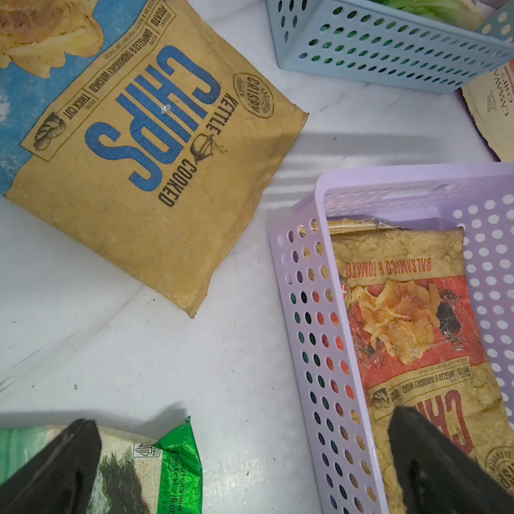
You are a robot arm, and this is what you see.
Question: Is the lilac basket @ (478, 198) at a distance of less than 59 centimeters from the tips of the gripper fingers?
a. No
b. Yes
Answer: b

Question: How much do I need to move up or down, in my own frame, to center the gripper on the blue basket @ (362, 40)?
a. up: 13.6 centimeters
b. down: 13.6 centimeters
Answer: a

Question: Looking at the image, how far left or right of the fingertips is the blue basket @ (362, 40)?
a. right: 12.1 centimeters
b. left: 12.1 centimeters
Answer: a

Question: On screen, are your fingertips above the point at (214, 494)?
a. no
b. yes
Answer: b

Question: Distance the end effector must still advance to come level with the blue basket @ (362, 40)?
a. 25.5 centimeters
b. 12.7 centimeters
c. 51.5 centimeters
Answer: a

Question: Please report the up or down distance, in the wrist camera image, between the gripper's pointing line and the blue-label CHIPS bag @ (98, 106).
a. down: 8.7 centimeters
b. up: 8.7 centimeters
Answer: b

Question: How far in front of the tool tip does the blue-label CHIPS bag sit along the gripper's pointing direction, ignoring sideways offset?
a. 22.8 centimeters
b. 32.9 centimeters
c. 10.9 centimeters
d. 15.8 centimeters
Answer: d

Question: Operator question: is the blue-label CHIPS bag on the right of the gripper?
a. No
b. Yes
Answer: a

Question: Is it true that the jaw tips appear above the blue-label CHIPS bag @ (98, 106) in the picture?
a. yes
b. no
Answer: b

